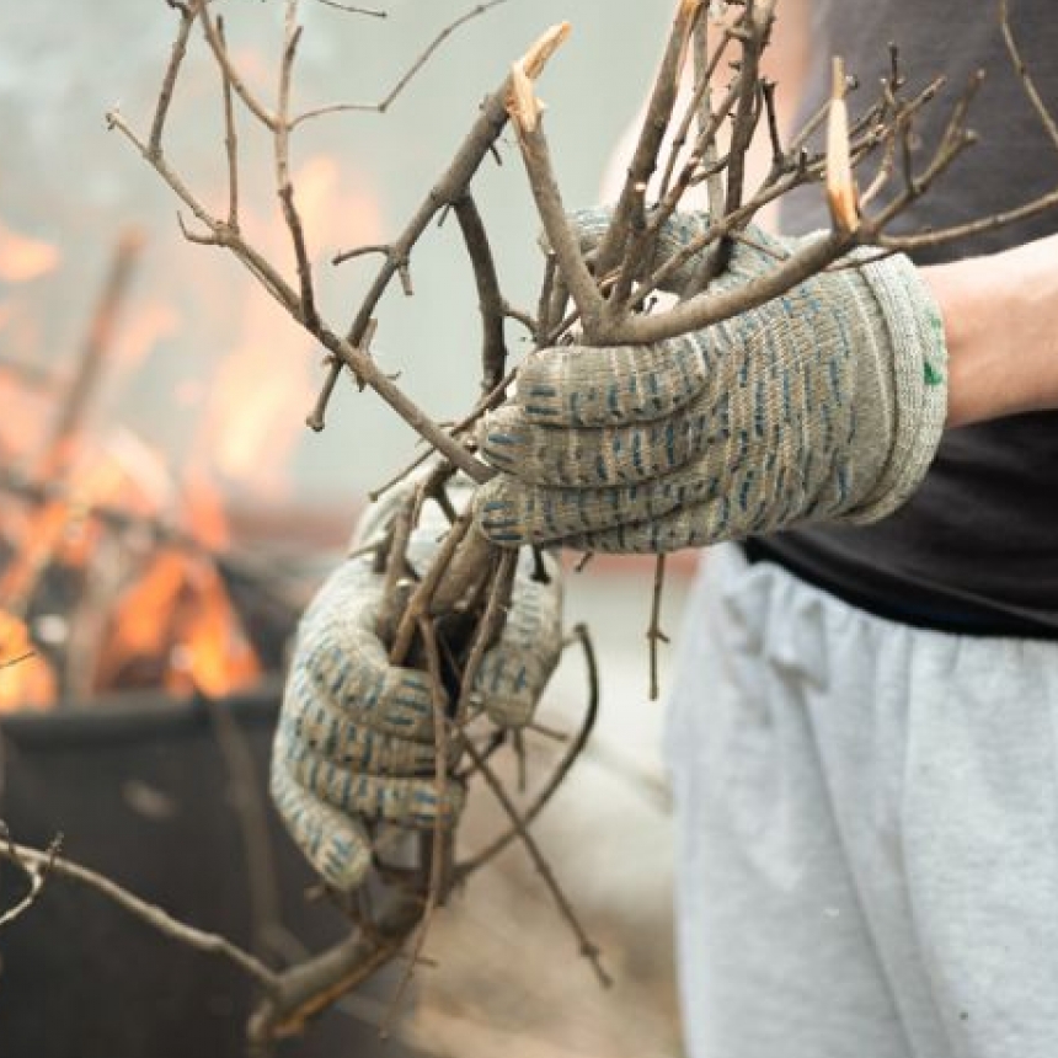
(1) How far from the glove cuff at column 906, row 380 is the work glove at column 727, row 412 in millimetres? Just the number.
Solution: 73
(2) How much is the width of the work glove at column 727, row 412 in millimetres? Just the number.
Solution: 113
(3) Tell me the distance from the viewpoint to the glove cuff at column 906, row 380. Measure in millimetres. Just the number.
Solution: 940
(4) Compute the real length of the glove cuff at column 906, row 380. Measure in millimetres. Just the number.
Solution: 87
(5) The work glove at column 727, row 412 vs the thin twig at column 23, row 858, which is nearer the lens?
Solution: work glove
